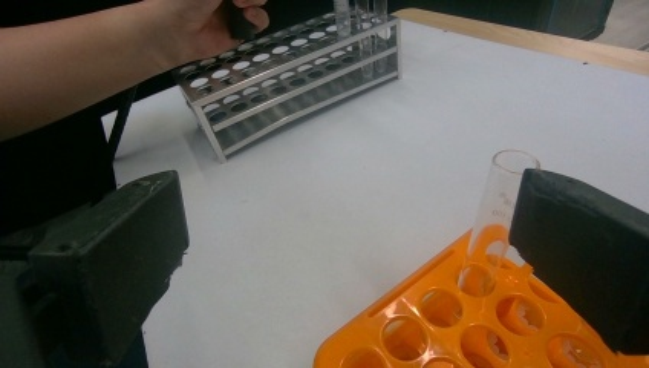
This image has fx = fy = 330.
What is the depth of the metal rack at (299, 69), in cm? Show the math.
Actual span ≈ 24.3 cm
Opposite edges: (196, 117), (398, 20)
Span in the image = sqrt((398 - 196)^2 + (117 - 20)^2) = 224 px
Distance = focal length * actual span / span in the image = 330 * 24.3 / 224 = 35.8 cm
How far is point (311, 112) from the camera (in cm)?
39.0
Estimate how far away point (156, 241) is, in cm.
7.5
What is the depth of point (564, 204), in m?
0.07
